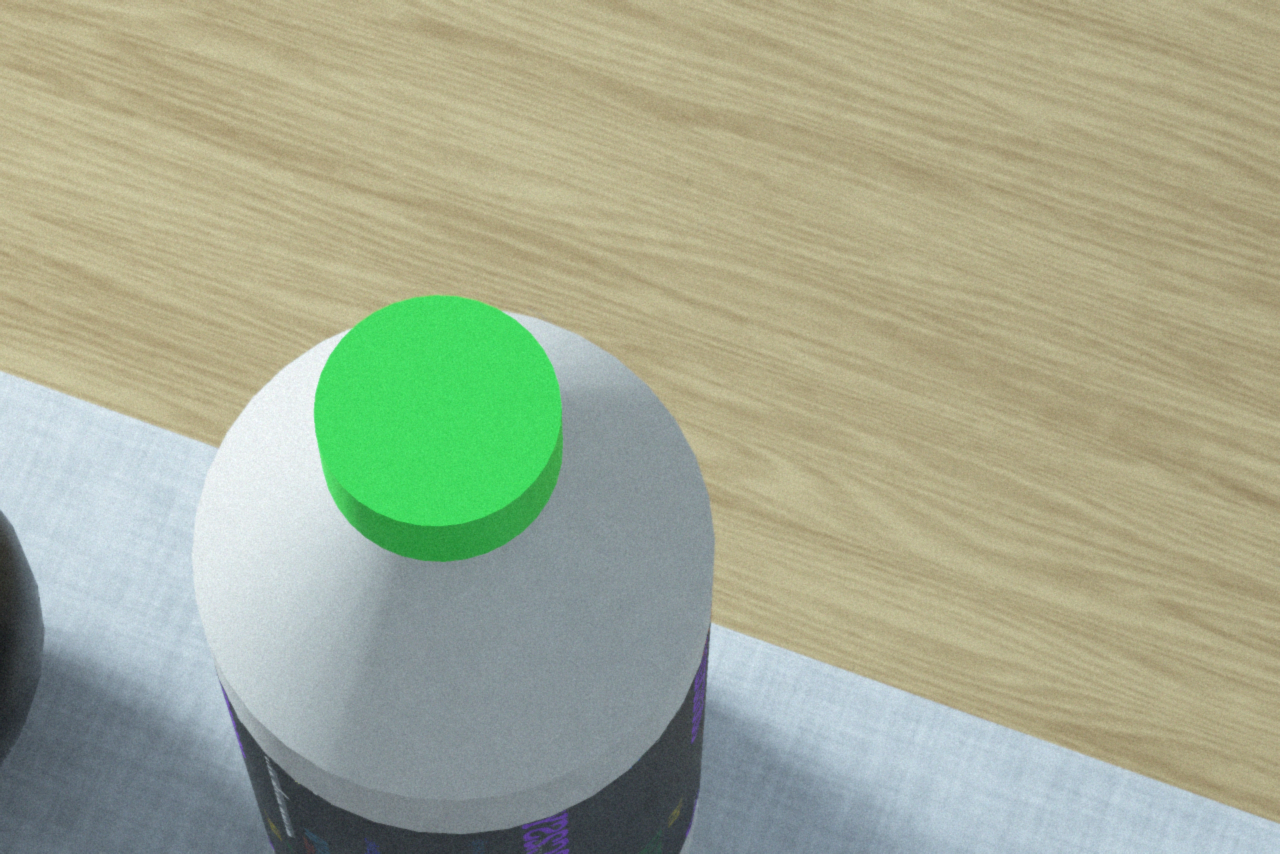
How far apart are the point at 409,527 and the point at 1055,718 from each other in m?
1.04

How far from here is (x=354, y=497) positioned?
476 millimetres

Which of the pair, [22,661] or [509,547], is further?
[22,661]

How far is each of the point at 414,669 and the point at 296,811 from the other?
57 mm

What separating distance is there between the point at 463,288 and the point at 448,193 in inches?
1.63

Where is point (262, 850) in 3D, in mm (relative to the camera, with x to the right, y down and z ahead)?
(-60, 67, 631)

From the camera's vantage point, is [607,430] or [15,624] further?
[15,624]

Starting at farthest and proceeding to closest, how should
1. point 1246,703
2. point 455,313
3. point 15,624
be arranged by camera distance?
point 1246,703
point 15,624
point 455,313

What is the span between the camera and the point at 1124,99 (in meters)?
1.59

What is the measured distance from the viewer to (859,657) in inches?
59.26

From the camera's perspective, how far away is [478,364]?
1.581 ft

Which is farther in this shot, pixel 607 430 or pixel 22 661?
pixel 22 661

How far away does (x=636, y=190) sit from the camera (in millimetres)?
1575

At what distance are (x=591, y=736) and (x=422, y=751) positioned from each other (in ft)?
0.07

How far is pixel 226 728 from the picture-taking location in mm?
638

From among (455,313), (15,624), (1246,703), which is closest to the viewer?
(455,313)

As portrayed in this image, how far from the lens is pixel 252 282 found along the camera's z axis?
1560mm

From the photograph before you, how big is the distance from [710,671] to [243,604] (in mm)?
143

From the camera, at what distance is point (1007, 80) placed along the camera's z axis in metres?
1.59

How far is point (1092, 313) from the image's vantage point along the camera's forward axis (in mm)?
1557

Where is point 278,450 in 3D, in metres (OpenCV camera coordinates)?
(-0.047, 0.003, 0.513)

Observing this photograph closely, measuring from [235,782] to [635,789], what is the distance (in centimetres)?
11.0

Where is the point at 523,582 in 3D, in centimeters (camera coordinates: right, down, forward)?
(-1.5, 1.9, 49.7)
